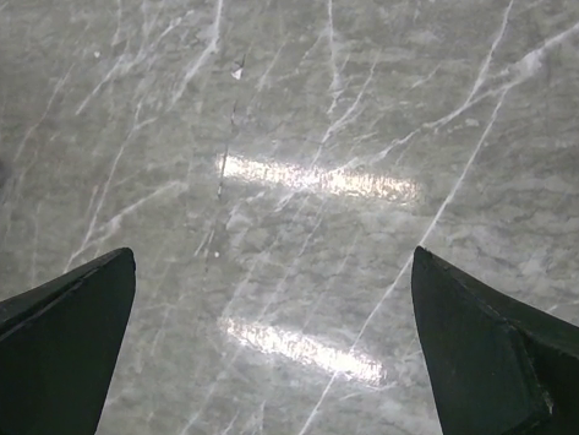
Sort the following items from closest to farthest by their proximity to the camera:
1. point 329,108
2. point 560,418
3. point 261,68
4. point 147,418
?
point 560,418, point 329,108, point 261,68, point 147,418

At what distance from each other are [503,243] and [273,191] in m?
0.179

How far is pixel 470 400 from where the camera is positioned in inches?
3.97

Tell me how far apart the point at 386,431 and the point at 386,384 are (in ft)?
0.110

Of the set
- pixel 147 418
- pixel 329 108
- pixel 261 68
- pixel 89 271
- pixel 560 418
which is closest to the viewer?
pixel 560 418

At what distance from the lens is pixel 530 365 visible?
0.250 ft

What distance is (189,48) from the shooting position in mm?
444

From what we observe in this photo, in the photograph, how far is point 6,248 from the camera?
0.532m

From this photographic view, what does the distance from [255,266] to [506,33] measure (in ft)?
0.843

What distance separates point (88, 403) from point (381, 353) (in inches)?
10.63

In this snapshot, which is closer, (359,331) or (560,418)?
(560,418)

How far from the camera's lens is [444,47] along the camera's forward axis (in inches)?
13.71

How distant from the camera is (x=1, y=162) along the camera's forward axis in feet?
1.787

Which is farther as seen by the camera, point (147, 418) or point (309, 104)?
point (147, 418)

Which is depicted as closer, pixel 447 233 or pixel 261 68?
pixel 447 233

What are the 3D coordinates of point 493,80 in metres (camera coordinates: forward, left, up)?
(0.333, -0.143, 0.096)

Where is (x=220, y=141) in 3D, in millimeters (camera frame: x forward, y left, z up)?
(423, 61, 67)

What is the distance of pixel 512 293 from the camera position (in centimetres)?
32.1

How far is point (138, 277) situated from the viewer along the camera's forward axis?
45.2cm

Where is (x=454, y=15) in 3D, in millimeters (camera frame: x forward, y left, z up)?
(347, -121, 148)

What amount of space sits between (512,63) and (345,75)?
0.121m

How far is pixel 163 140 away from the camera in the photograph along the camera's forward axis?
0.450 metres

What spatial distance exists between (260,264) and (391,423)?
0.155 m
